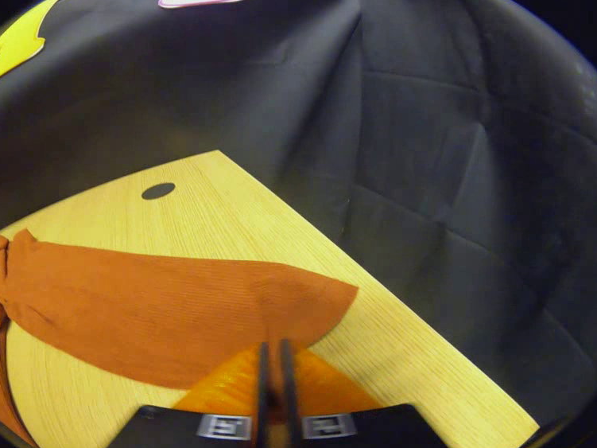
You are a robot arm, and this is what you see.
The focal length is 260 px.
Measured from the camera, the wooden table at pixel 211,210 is 290 mm away.
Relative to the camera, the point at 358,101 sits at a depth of 586 mm.
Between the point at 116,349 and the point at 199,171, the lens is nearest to the point at 116,349.
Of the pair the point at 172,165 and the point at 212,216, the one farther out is the point at 172,165.
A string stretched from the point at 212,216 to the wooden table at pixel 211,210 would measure 15 mm.
